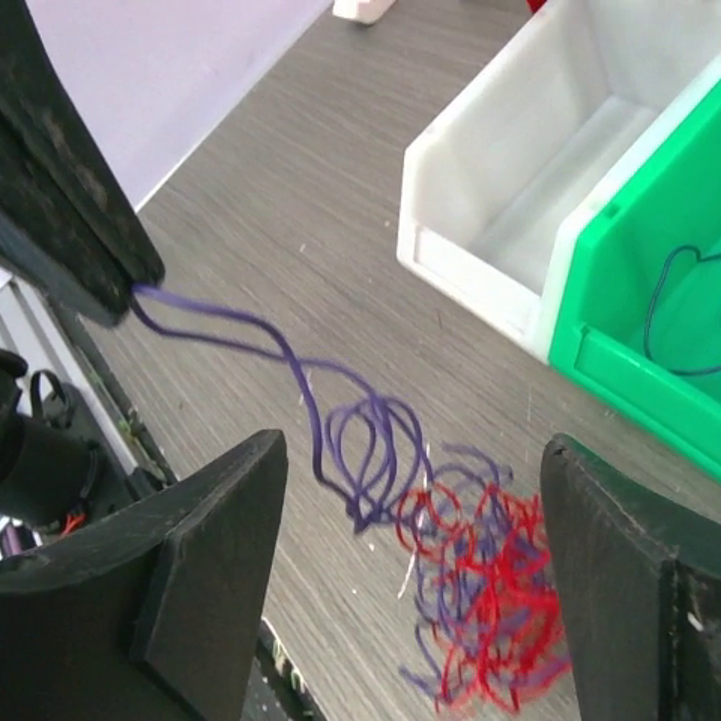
Given the gripper's current pointing direction, how far ahead of the fingertips is the white bin at (609, 66)? Roughly is fine. 30 centimetres.
Estimate how far the white bin at (609, 66) sits to the left or right of the gripper tips. Roughly is fine. Right: 11 centimetres.
